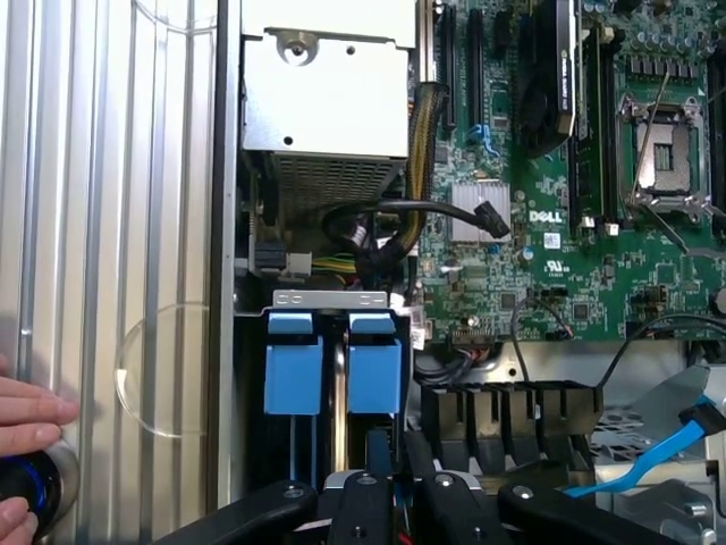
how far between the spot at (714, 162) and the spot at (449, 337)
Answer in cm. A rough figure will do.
approx. 26 centimetres
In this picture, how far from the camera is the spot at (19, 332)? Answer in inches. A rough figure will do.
approx. 12 inches
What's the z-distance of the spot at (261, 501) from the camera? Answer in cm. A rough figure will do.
approx. 10 centimetres
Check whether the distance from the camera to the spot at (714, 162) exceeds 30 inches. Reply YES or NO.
NO
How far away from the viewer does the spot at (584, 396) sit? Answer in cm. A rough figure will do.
approx. 25 centimetres
